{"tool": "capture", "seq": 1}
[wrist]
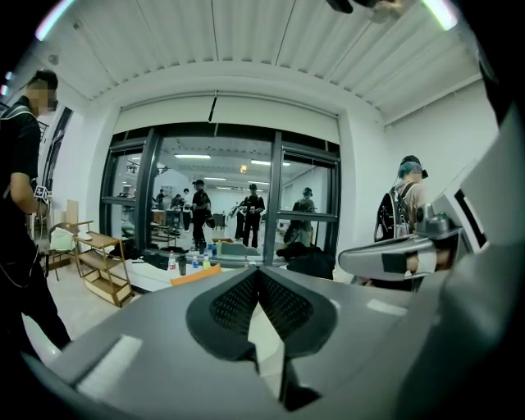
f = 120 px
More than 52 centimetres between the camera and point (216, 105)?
yep
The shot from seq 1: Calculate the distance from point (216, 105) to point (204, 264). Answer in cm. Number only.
183
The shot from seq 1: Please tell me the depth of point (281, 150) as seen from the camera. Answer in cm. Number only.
138
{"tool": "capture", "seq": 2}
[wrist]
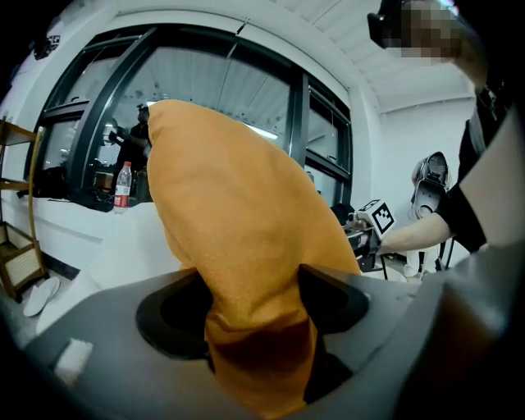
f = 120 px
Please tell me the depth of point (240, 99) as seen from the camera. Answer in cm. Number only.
231
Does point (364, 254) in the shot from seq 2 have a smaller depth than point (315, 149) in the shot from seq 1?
yep
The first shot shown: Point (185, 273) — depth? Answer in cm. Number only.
105
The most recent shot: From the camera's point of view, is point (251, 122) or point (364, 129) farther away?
point (251, 122)
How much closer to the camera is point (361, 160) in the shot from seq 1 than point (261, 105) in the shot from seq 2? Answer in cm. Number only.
118
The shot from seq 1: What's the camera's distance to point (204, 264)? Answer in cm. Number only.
105
